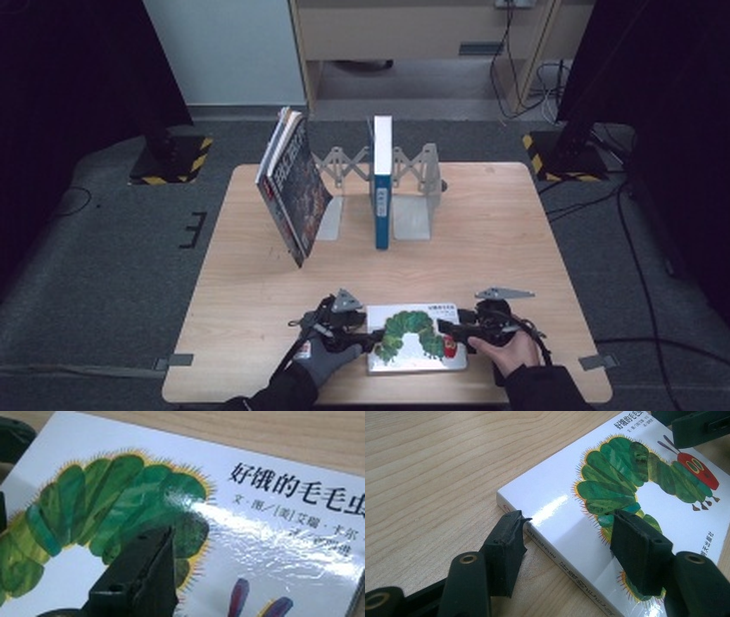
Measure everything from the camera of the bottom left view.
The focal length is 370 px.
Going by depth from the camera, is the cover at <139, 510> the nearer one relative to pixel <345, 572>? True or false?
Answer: false
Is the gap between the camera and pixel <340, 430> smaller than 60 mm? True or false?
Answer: false
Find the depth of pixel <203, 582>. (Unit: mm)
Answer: 117 mm
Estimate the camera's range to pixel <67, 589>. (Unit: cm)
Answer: 13 cm
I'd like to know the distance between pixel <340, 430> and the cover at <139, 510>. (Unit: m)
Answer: 0.08 m
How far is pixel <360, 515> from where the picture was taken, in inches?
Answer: 4 in
